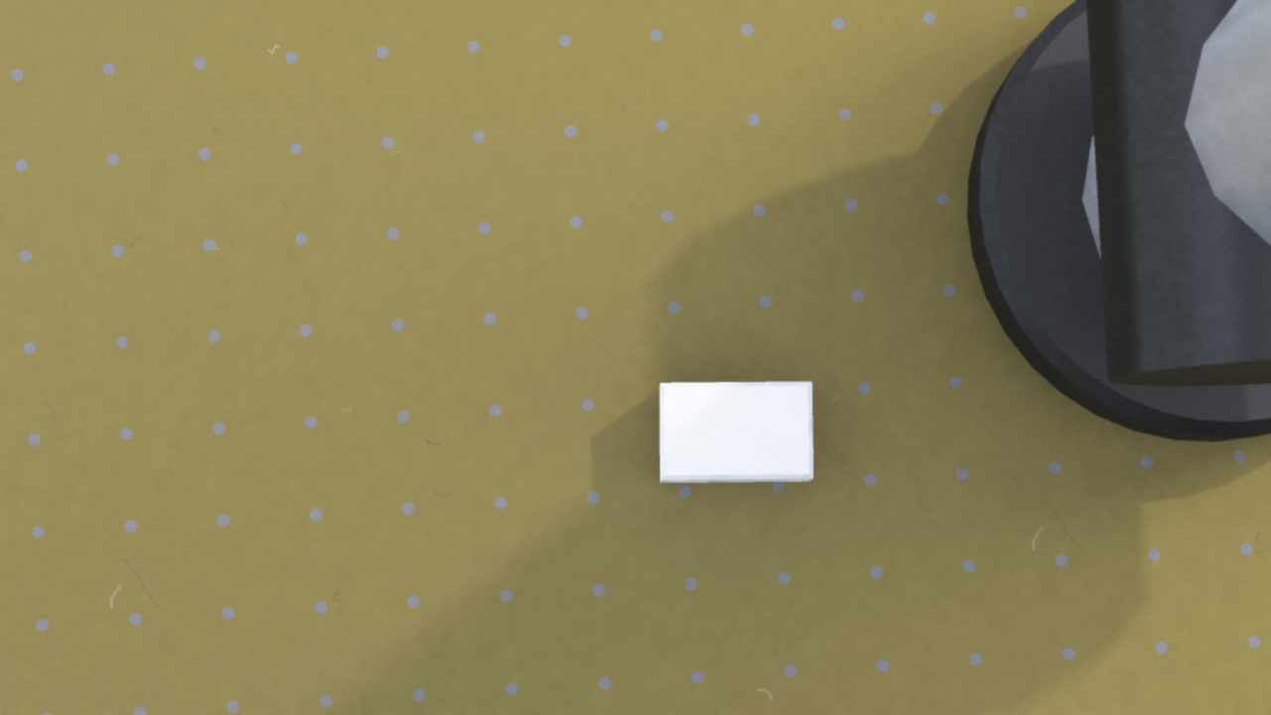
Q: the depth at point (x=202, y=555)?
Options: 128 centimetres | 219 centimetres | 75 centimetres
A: 75 centimetres
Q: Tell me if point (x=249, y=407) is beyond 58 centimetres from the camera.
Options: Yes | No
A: Yes
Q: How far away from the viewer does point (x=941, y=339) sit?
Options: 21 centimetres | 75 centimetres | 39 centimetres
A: 75 centimetres
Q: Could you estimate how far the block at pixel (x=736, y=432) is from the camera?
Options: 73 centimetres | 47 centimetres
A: 73 centimetres
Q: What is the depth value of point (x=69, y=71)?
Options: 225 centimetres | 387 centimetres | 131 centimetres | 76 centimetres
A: 76 centimetres
